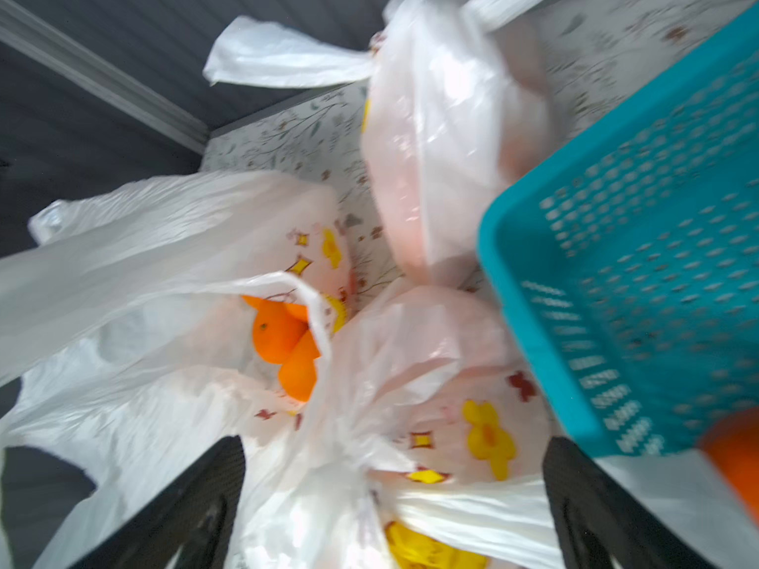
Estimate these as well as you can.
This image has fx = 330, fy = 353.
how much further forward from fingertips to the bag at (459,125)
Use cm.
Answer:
18 cm in the pointing direction.
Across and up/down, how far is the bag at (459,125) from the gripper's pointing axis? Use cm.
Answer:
It's 4 cm right and 7 cm up in the gripper's frame.
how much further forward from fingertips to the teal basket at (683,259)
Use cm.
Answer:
16 cm in the pointing direction.
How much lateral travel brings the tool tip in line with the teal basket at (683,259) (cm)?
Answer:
21 cm right, approximately.
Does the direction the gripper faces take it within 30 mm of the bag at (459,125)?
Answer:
No.
